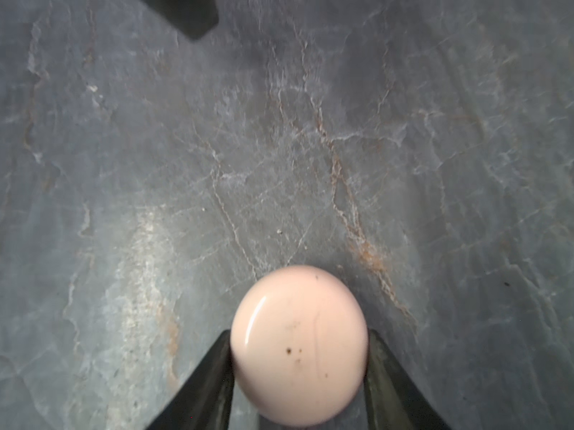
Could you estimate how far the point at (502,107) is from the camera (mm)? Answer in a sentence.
The estimated depth of the point at (502,107) from the camera is 135 mm.
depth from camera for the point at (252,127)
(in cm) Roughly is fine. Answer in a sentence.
The distance between the lens and the point at (252,127) is 13 cm.
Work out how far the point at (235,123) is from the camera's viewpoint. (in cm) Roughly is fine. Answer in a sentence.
From where the picture was taken, the point at (235,123) is about 13 cm away.
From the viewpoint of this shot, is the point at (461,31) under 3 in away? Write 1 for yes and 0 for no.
0
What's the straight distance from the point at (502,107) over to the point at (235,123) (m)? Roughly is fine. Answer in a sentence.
The vector from the point at (502,107) to the point at (235,123) has a length of 0.15 m.
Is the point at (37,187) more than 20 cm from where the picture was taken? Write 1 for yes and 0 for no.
0
